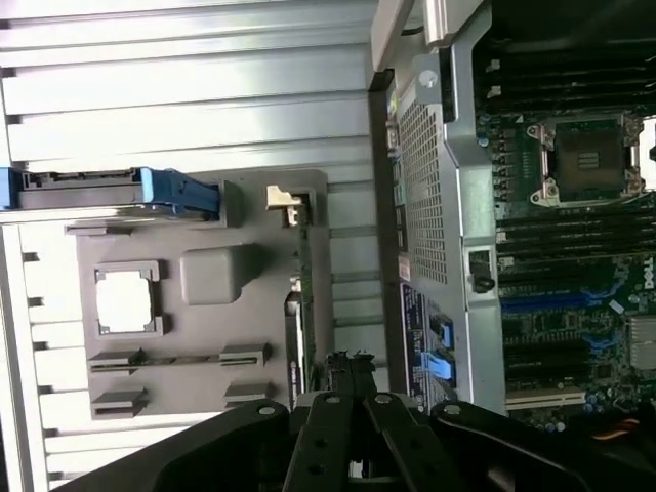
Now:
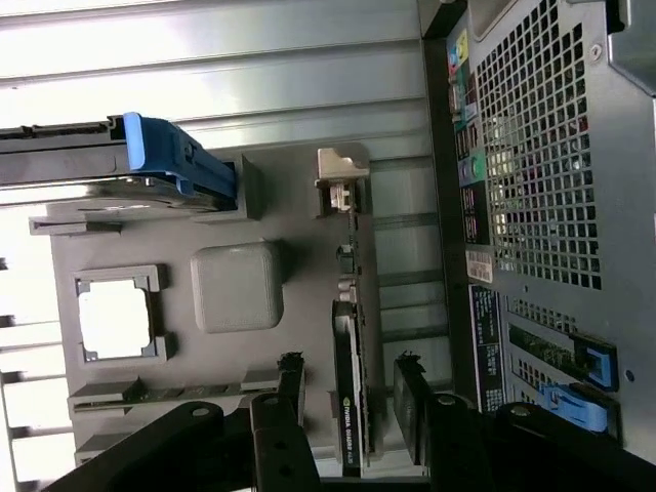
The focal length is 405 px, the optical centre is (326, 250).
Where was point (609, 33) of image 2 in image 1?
[445, 122]
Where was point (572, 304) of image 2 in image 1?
[438, 295]
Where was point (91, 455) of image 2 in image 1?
[103, 406]
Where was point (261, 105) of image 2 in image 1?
[248, 137]
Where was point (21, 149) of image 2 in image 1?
[76, 186]
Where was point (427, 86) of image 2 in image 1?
[371, 128]
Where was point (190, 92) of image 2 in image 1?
[187, 126]
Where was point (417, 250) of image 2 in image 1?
[363, 255]
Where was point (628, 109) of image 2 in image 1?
[450, 172]
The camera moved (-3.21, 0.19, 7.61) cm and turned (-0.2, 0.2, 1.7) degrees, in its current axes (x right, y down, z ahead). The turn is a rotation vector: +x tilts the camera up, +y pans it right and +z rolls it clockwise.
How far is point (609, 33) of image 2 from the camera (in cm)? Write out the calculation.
Match in image 1: (445, 122)
Lens distortion: small
With the camera's turn undone = (445, 122) rotated by (0.2, -0.2, -1.7) degrees = (440, 117)
Shift in x = 440 - 609 = -169 px
Pixels from centre = 440 - 326 = 114 px
Depth = (focal length * move right - pixels from centre * move ahead) / shift = (405 * (-3.21) - 114 * 7.61) / (-169) = (-1300.05 - 867.54) / (-169) = -2167.59 / (-169) = 12.8 cm
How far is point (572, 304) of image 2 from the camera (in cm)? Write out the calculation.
Match in image 1: (438, 295)
Lens distortion: small
With the camera's turn undone = (438, 295) rotated by (0.2, -0.2, -1.7) degrees = (438, 290)
Shift in x = 438 - 572 = -134 px
Pixels from centre = 438 - 326 = 112 px
Depth = (focal length * move right - pixels from centre * move ahead) / shift = (405 * (-3.21) - 112 * 7.61) / (-134) = (-1300.05 - 852.32) / (-134) = -2152.37 / (-134) = 16.1 cm
